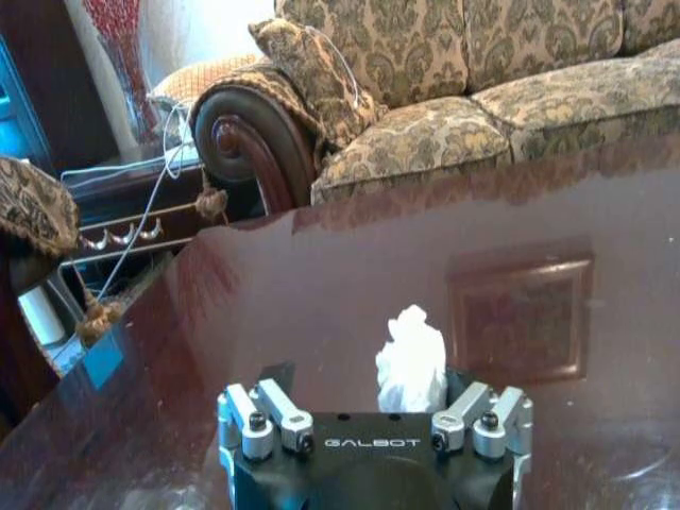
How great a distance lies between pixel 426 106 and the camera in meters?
1.201

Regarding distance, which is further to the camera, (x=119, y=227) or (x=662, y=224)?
(x=119, y=227)

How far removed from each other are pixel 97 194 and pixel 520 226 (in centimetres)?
130.3

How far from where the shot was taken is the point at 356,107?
110.3cm

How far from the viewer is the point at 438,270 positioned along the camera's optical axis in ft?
1.118

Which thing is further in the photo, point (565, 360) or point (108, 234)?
point (108, 234)

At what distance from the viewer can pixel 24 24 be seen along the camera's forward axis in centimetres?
156.1

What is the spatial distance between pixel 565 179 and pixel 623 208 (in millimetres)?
93

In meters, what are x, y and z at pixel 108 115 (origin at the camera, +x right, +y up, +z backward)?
(-1.332, 0.610, -1.949)

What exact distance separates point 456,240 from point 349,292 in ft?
0.425

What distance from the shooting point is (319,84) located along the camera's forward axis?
3.400 ft

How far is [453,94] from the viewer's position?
1320mm

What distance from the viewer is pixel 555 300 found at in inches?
10.55

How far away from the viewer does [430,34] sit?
1.299m

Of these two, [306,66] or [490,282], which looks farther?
[306,66]

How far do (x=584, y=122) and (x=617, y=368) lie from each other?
2.424ft

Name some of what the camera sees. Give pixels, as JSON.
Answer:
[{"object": "crumpled white paper wad", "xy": [411, 361]}]

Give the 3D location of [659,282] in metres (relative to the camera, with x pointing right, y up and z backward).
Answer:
(0.237, -0.013, -0.258)
